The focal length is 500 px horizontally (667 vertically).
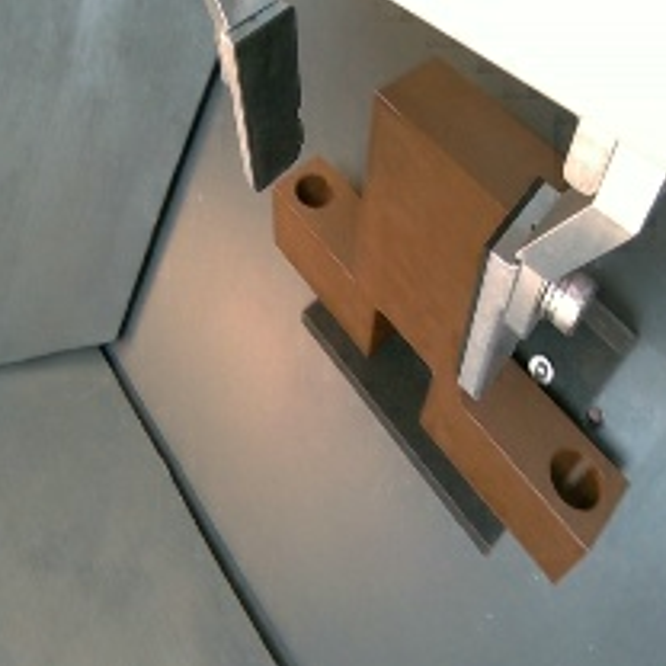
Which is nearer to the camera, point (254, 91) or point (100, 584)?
point (254, 91)

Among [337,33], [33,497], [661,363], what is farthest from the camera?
[33,497]

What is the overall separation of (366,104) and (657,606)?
8.83 inches

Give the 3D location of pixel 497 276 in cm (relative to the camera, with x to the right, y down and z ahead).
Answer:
(3.6, -0.9, 10.9)

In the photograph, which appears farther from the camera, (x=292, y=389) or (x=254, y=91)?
(x=292, y=389)

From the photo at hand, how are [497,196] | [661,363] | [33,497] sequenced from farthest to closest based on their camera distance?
[33,497]
[661,363]
[497,196]

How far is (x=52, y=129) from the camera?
1.085 ft

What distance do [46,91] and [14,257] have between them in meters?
0.09

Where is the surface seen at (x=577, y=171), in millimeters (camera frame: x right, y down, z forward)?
(46, -23, 94)

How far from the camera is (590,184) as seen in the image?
9.2cm

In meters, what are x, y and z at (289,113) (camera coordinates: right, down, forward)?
(-0.014, -0.052, 0.159)

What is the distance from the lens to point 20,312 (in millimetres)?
369

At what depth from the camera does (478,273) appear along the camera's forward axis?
0.376ft

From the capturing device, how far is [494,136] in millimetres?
158

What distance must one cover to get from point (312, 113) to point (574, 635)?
242 mm

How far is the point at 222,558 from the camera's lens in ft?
1.09

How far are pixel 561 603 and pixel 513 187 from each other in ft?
0.50

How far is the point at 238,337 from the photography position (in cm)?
32.3

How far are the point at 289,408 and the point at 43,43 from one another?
0.23m

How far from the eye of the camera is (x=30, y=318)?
37.1 centimetres

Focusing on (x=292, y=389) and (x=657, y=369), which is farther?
(x=292, y=389)

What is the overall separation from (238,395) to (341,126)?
5.53 inches

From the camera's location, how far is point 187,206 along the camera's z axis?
348 millimetres
